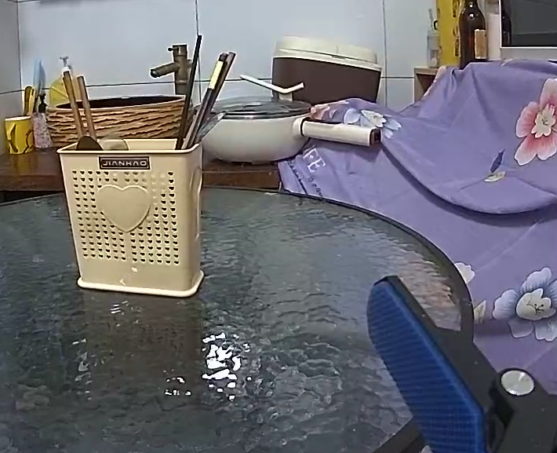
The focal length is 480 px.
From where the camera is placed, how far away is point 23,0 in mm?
1287

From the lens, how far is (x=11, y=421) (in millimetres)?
293

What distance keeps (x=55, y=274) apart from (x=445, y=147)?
82.9 cm

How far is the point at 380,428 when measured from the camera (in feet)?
1.053

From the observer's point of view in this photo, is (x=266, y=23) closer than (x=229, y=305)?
No

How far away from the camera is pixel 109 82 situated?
1.408 meters

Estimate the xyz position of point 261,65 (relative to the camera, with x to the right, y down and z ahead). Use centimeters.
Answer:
(-4.4, -49.4, 144.1)

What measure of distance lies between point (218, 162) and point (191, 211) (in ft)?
2.142

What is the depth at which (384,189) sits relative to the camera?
982 millimetres

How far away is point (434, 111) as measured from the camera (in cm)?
119.3

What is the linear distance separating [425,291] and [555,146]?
0.454 metres

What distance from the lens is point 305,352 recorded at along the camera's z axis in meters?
0.415

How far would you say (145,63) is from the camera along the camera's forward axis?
4.601 ft

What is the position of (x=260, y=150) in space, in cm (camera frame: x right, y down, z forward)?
(-4.0, -16.9, 106.9)

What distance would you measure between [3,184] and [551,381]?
46.31 inches

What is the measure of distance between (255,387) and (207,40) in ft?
4.137

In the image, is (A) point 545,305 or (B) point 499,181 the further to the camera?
(B) point 499,181

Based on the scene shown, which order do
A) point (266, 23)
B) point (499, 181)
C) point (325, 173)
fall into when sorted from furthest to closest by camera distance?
1. point (266, 23)
2. point (325, 173)
3. point (499, 181)

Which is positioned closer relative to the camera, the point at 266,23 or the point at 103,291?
the point at 103,291

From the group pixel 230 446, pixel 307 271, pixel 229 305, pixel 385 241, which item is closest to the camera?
pixel 230 446

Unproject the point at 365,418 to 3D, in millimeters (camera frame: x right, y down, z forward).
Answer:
(69, 140, 332)

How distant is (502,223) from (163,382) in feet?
2.149

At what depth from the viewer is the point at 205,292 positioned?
0.517m
